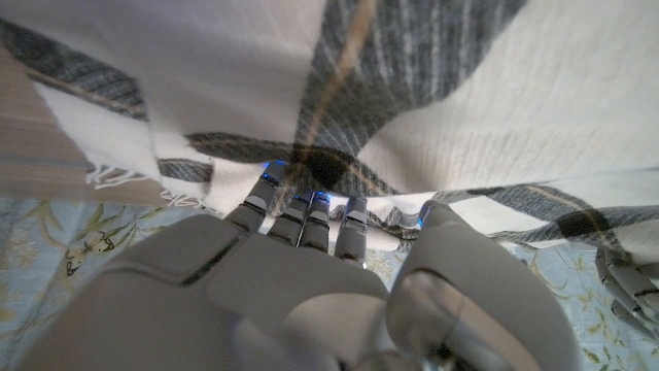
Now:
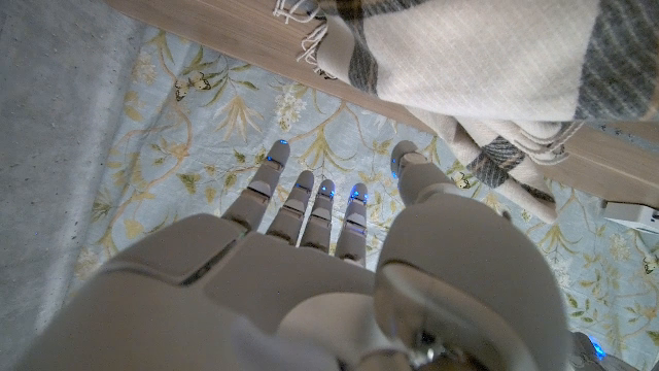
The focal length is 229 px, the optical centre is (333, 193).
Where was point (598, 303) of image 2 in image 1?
[616, 347]
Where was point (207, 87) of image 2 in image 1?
[109, 247]
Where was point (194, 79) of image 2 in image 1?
[92, 242]
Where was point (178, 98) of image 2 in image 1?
[70, 271]
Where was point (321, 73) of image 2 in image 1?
hidden
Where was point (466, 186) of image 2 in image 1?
hidden
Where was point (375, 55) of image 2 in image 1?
hidden
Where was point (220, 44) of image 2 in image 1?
[118, 200]
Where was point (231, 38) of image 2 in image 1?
[124, 196]
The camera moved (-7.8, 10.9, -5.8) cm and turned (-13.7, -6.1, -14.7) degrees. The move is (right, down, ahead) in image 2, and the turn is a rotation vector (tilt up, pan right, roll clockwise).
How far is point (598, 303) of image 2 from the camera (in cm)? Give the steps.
In image 1: (616, 347)
Lens distortion: small, but non-square pixels can throw off triangulation
Depth by eye ≈ 66.4 cm
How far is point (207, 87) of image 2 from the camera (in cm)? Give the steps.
In image 1: (109, 247)
Lens distortion: small, but non-square pixels can throw off triangulation
Depth by eye ≈ 53.3 cm
